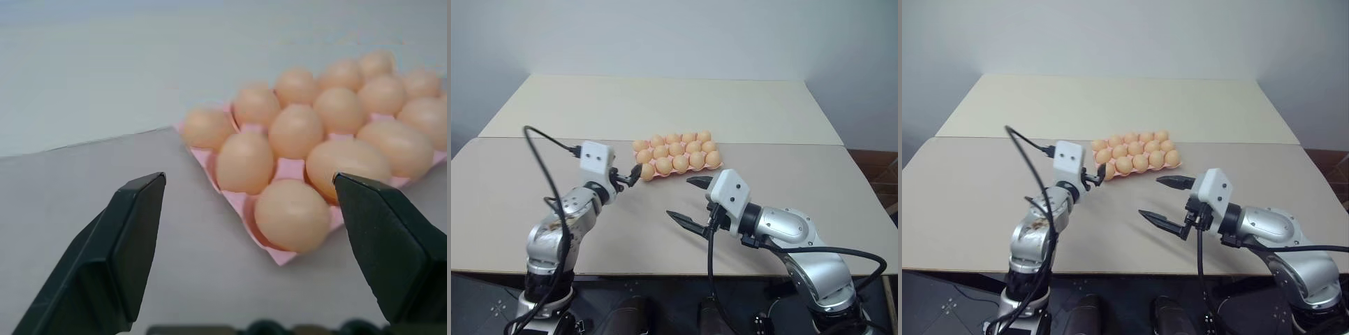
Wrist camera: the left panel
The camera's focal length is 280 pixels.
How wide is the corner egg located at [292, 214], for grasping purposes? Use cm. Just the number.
4.4
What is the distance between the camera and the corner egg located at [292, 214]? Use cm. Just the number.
15.0
